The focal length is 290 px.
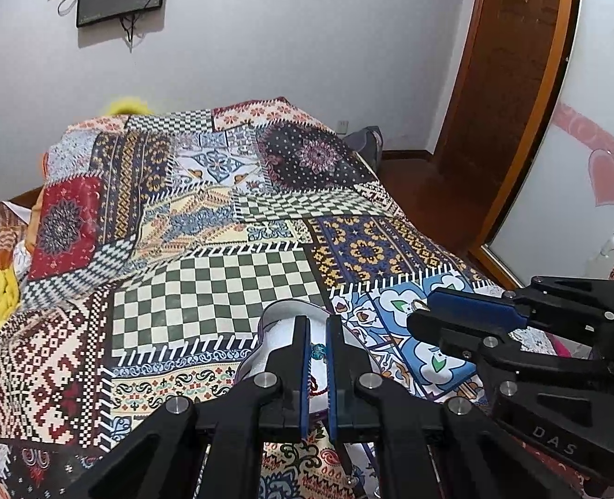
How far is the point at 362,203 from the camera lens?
1.454ft

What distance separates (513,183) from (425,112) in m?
1.160

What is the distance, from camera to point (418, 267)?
32.2 cm

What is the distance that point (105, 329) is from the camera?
20.8 centimetres

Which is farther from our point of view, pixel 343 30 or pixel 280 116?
pixel 343 30

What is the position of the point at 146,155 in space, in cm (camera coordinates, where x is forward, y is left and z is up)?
(50.0, 33.3, 19.3)

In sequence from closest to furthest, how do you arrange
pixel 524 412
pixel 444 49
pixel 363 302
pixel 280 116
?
pixel 524 412 < pixel 363 302 < pixel 280 116 < pixel 444 49

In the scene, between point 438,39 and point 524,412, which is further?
point 438,39

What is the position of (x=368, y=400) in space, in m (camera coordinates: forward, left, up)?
(0.071, -0.017, -0.043)

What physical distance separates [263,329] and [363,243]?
0.604ft

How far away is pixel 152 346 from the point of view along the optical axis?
204 mm

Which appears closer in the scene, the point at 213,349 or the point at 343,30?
the point at 213,349

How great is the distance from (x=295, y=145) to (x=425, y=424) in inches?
26.38

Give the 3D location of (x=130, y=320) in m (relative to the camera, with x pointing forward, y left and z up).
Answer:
(0.217, 0.159, -0.063)

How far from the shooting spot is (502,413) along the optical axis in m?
0.068

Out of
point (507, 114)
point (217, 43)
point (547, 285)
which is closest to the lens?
point (547, 285)

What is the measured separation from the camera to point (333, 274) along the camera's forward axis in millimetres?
297

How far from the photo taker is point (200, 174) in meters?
0.516

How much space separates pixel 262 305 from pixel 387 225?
217mm

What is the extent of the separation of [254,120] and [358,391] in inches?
28.78

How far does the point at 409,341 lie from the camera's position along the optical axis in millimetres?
245

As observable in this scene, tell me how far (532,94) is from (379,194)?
1498mm

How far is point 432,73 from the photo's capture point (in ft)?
5.177
